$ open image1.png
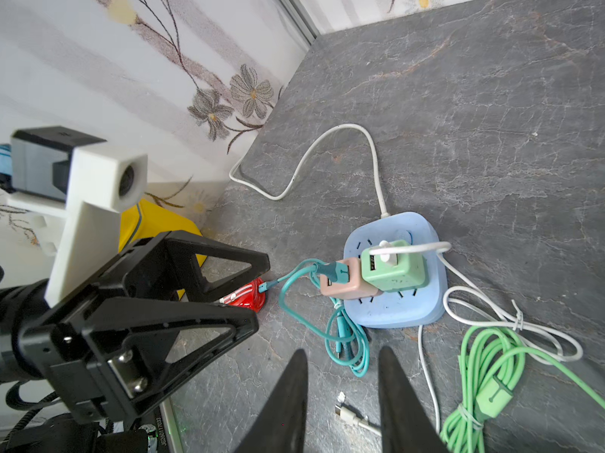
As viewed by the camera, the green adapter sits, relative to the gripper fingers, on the right.
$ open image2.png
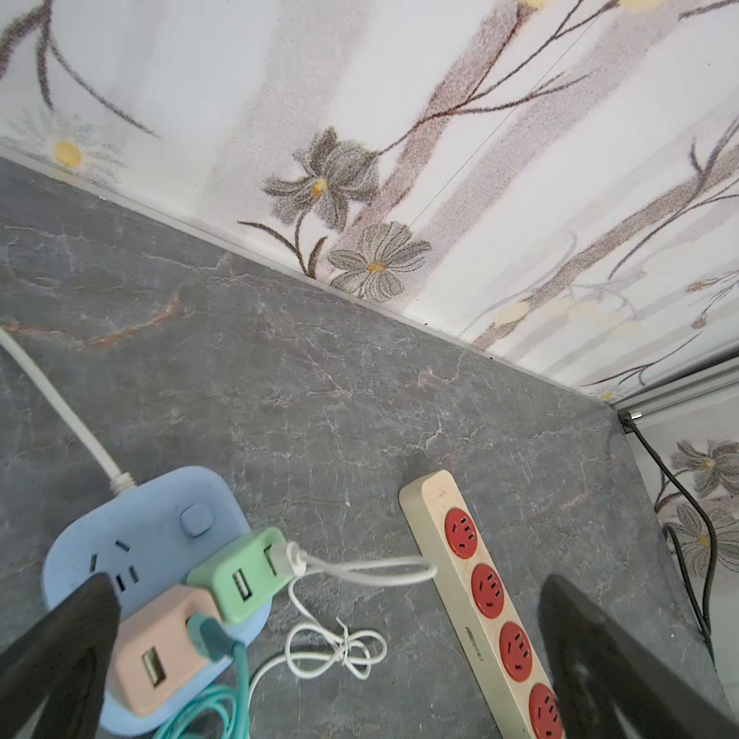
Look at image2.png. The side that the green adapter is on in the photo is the left.
